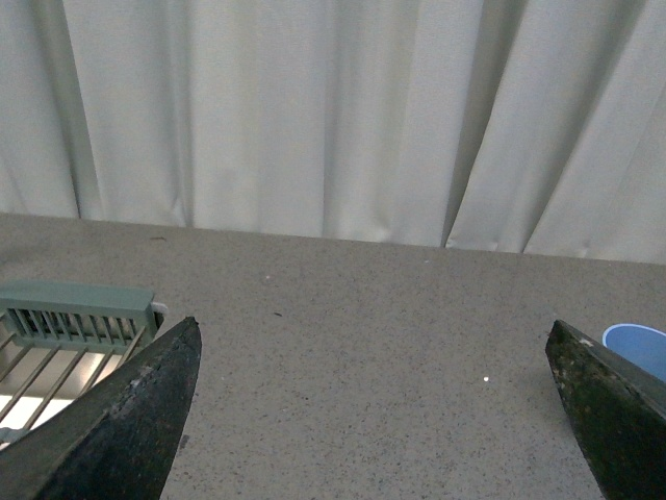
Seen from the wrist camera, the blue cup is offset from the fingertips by 280 mm right.
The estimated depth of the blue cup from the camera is 388 mm.
